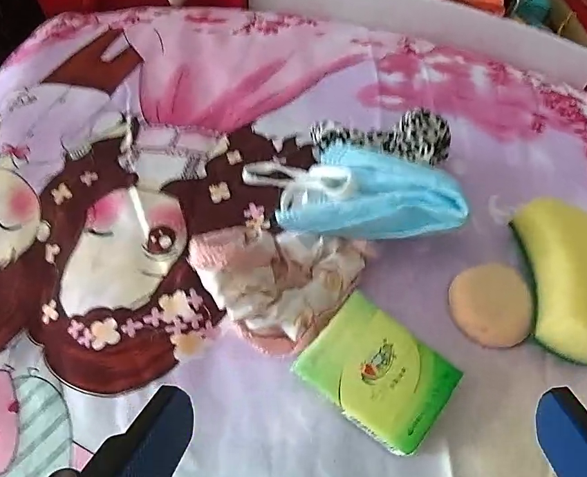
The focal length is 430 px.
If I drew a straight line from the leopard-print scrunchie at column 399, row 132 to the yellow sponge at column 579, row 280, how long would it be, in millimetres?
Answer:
130 millimetres
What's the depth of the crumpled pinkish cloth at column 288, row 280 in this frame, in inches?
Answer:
7 inches
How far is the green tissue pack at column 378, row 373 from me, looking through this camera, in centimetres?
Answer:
17 centimetres
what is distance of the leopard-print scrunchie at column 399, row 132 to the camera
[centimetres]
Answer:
23 centimetres
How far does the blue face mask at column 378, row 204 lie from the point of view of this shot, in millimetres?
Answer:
190 millimetres
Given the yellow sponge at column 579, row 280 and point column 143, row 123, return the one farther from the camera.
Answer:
Point column 143, row 123
